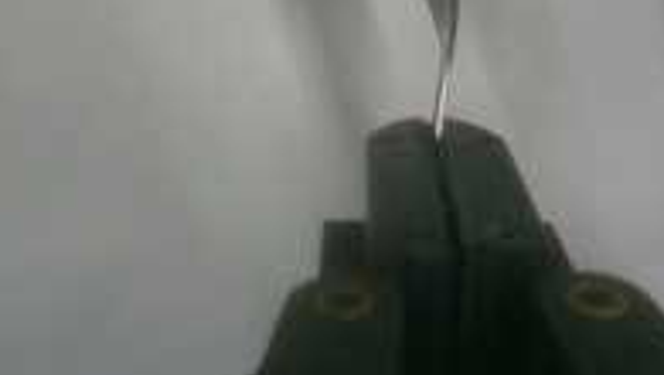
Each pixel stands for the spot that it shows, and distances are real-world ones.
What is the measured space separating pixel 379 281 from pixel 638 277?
2.97 inches

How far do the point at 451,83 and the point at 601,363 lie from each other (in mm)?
76

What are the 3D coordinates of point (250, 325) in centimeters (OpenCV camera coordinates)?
(-1.3, 2.3, 12.5)

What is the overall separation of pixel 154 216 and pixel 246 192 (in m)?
0.016

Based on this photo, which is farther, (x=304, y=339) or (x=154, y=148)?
(x=154, y=148)

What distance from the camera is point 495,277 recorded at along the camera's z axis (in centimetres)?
7.5

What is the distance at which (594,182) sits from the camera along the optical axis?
0.130m

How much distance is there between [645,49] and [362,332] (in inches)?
3.65

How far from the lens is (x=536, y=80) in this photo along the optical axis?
129mm

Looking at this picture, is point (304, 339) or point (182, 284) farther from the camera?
point (182, 284)

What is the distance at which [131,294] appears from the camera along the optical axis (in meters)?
0.124

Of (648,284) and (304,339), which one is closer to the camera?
(304,339)

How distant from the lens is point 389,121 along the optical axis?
5.01 inches

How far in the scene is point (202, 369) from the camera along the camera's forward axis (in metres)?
0.125

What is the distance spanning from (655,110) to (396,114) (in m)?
0.047

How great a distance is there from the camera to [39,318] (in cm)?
12.3

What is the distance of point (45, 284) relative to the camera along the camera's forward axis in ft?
0.404

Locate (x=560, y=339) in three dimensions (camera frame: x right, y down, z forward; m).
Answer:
(0.019, 0.013, 0.063)

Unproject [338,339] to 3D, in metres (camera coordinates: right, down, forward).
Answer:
(0.001, 0.013, 0.064)

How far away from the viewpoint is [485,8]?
0.128 m

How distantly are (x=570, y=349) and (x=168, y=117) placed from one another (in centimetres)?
8.2
